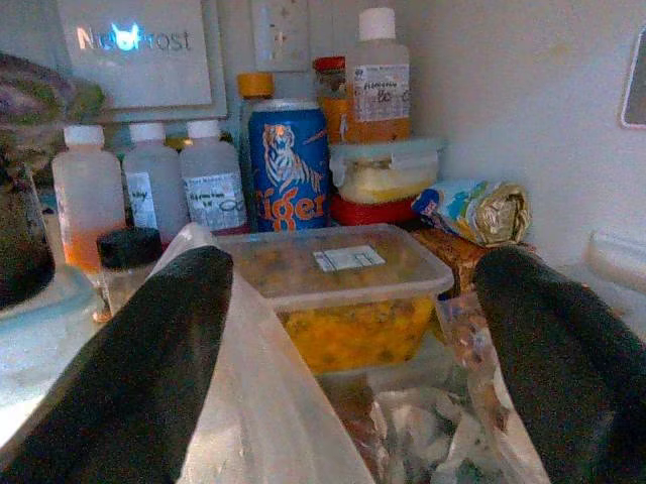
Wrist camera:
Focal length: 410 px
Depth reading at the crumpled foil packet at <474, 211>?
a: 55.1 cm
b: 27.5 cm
b: 27.5 cm
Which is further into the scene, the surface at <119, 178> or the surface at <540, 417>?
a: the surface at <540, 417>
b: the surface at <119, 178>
b: the surface at <119, 178>
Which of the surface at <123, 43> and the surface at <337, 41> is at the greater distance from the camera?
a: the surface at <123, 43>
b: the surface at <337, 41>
b: the surface at <337, 41>
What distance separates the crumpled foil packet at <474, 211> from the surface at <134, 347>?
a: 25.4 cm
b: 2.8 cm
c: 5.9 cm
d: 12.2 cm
a: 25.4 cm
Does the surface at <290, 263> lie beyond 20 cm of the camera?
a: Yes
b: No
a: Yes
